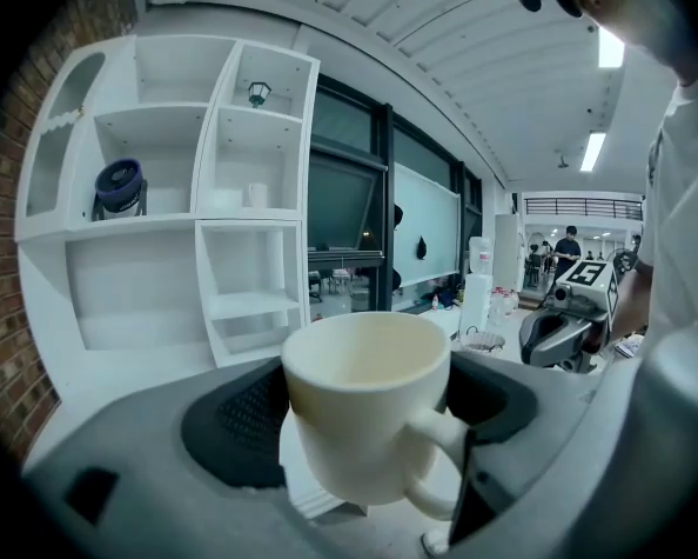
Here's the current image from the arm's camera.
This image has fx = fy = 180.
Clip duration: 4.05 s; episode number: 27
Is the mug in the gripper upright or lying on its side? The mug is upright.
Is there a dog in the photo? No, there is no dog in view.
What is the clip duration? The clip duration is 4.05 s.
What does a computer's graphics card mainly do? It processes and produces the images shown on the screen.
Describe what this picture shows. A gripper holds a cream-coloured mug in a bright room with a white shelving unit, dark windows and people in the background.
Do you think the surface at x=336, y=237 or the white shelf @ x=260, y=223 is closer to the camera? The white shelf @ x=260, y=223
